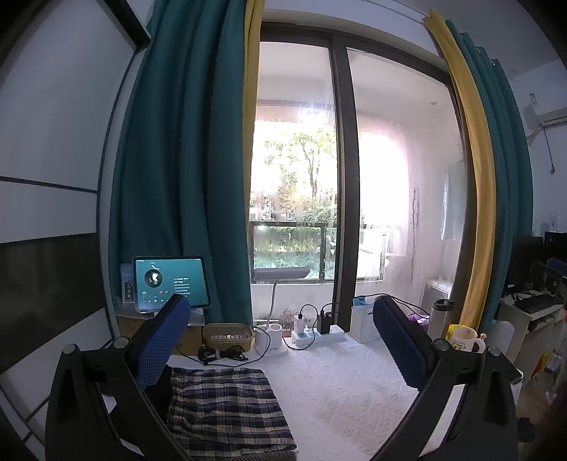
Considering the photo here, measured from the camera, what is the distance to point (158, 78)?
0.537m

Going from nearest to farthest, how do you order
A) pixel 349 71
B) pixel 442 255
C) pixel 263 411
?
pixel 263 411
pixel 349 71
pixel 442 255

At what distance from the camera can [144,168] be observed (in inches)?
23.80

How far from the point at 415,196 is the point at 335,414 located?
871 mm

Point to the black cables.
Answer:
(223,355)

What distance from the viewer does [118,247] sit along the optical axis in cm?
56.6

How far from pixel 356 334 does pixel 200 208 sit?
69.3 cm

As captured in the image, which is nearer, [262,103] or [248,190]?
[248,190]

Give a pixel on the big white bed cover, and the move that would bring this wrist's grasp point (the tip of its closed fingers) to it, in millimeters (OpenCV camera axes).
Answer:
[358, 383], offset (207, 364, 330)

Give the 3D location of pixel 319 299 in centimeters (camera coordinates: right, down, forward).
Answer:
(15.5, 26.4, 85.3)

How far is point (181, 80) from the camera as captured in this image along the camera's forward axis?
56.2 cm

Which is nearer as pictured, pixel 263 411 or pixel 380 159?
pixel 263 411

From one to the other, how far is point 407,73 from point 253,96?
0.908 meters

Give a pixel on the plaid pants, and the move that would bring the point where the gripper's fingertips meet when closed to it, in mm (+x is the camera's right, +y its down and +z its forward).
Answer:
[227, 408], offset (-111, 322, 204)

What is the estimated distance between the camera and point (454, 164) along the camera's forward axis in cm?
80.7

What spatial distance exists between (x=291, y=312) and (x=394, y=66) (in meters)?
1.322

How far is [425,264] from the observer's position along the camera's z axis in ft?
2.791

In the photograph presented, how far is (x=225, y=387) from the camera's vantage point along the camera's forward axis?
1.271 ft

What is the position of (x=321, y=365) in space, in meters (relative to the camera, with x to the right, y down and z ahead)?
(0.119, 0.392, 0.562)

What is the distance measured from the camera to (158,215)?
0.650m
